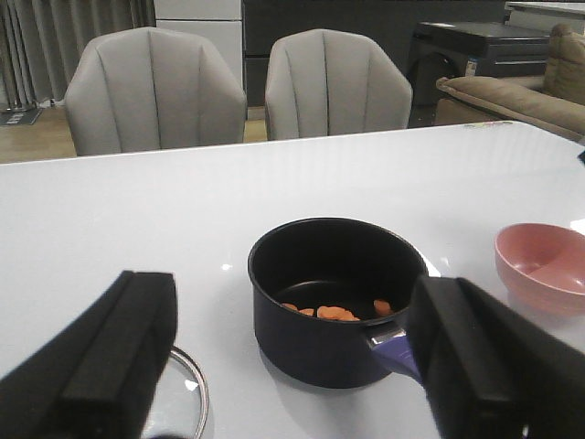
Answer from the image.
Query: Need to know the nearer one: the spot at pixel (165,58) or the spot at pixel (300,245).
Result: The spot at pixel (300,245).
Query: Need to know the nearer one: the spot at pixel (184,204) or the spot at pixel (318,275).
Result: The spot at pixel (318,275).
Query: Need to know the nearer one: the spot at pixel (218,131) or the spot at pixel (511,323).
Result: The spot at pixel (511,323).
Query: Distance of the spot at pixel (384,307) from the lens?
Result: 484 mm.
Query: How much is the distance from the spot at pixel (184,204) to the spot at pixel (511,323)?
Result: 657 mm.
